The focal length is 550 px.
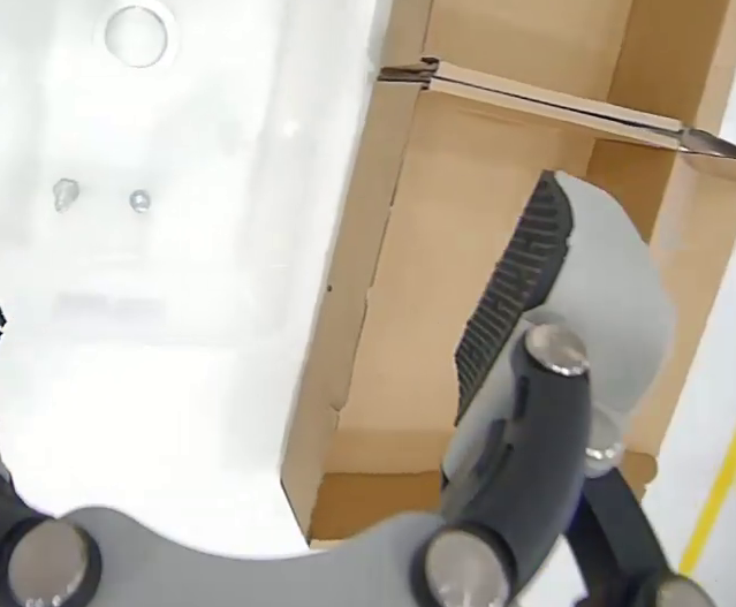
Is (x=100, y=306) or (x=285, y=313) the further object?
(x=285, y=313)

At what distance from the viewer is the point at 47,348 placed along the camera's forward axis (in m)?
0.349

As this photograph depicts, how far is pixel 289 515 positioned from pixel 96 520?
447mm

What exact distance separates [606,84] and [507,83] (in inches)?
6.25

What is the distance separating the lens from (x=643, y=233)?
1.445 ft

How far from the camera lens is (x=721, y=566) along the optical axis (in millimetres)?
2306

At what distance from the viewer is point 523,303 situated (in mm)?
98

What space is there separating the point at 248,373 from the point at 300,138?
176 mm

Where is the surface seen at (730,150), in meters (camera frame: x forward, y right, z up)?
(0.426, 0.260, 0.110)

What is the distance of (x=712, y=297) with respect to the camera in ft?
2.109

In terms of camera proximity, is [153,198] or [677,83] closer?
[153,198]

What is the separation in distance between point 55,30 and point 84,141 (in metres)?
0.067

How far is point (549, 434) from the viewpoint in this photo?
82 millimetres

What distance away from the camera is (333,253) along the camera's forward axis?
407 mm

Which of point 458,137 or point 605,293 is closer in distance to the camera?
point 605,293

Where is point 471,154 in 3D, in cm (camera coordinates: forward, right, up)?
(42.0, 7.4, 11.0)

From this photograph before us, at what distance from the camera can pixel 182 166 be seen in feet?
1.103

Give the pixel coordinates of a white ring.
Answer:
(141, 29)
